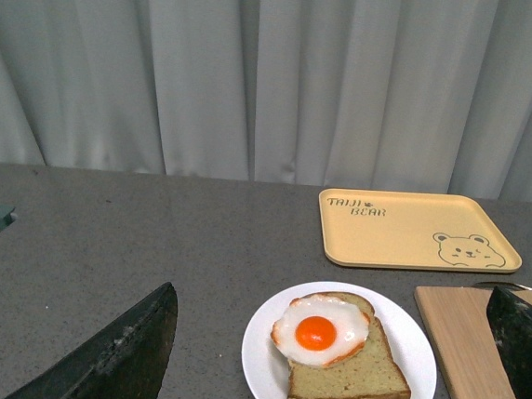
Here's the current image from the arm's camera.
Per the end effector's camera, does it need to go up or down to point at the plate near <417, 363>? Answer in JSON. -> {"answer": "down"}
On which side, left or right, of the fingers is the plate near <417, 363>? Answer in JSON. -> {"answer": "right"}
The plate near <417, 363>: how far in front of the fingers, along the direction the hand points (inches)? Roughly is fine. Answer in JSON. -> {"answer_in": 7}
